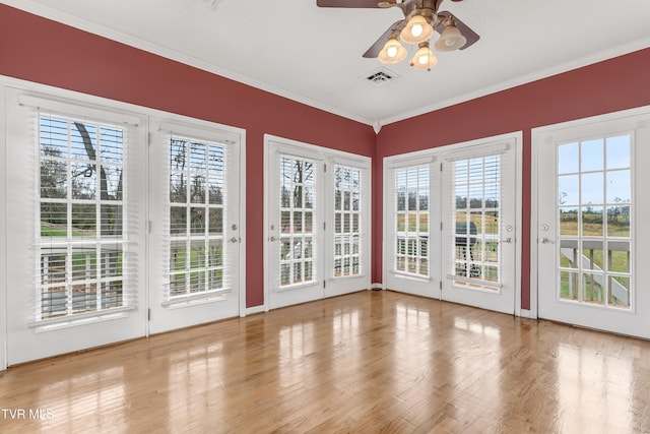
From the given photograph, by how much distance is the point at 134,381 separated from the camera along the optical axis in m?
2.19

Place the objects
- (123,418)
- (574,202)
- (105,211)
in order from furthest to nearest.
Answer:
(574,202) → (105,211) → (123,418)

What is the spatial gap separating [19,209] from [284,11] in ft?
8.45

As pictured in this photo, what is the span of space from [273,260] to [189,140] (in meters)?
1.68

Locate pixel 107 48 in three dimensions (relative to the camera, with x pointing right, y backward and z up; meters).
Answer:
(-1.92, -2.80, 1.49)

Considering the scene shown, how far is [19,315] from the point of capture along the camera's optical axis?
241 centimetres

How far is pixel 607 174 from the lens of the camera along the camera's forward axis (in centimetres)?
316

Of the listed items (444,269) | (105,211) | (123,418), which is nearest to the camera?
(123,418)

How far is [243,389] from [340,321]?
159 cm

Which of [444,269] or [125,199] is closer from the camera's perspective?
[125,199]

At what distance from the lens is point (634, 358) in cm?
257

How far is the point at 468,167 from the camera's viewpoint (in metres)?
4.18

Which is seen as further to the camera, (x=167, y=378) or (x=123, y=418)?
(x=167, y=378)

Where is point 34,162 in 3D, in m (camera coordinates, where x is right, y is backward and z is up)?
(-2.27, -2.47, 0.43)

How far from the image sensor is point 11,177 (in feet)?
7.82

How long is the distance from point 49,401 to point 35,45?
2.60 meters

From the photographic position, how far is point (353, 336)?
3055mm

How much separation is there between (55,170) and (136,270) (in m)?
1.05

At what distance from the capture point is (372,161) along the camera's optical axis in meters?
5.22

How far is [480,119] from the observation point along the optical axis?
4055 mm

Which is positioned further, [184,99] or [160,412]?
[184,99]

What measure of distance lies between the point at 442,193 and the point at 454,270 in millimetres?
1072

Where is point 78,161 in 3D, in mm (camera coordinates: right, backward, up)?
(-2062, -2652, 468)
